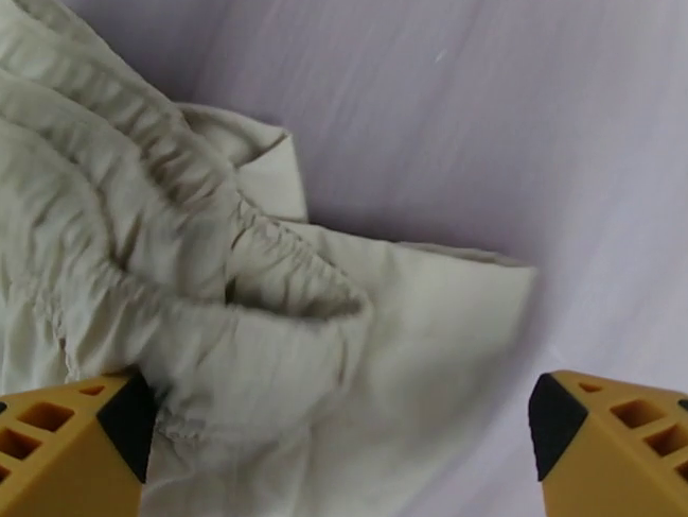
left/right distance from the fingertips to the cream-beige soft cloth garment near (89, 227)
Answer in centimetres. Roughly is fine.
Should be 6 cm left.

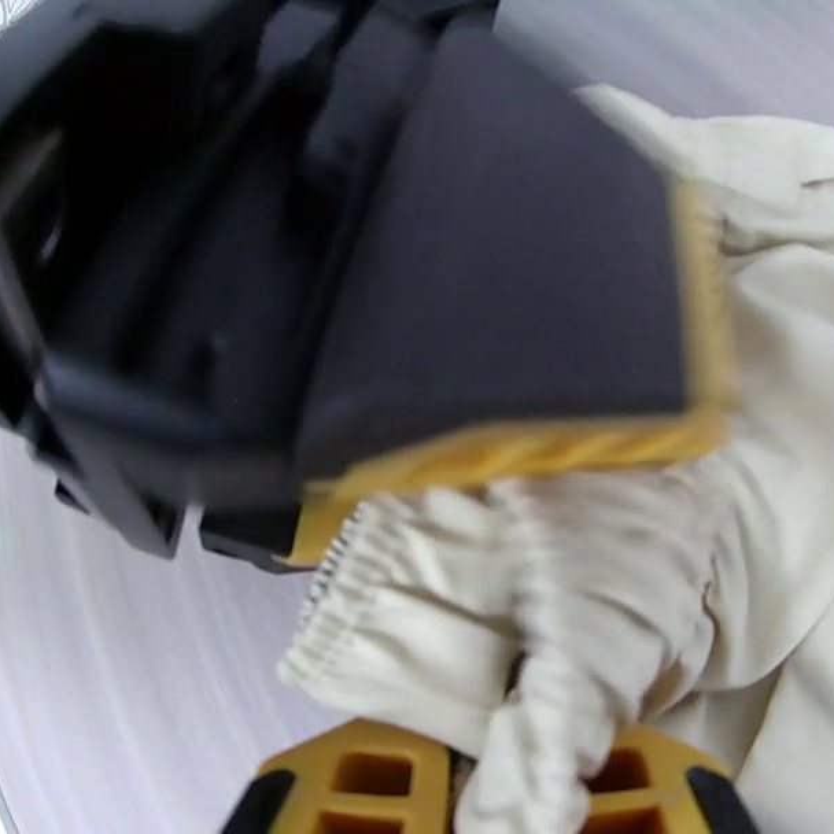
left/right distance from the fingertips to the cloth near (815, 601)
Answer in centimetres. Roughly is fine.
Should be 7 cm right.

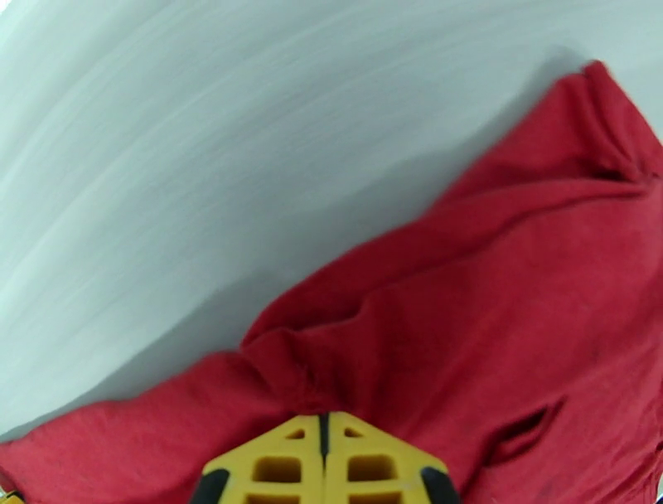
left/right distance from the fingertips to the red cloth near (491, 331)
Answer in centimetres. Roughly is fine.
Should be 5 cm right.

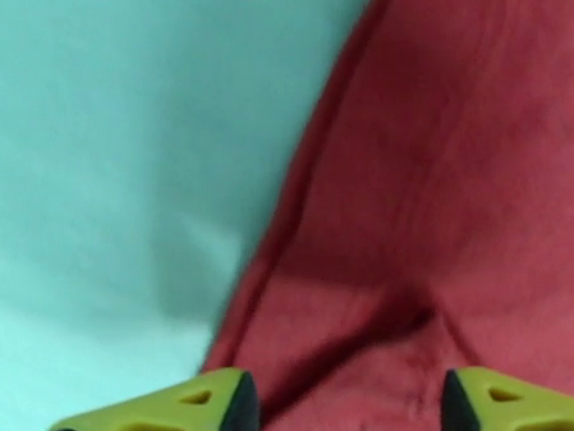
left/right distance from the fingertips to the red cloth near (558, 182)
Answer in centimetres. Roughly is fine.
Should be 5 cm right.

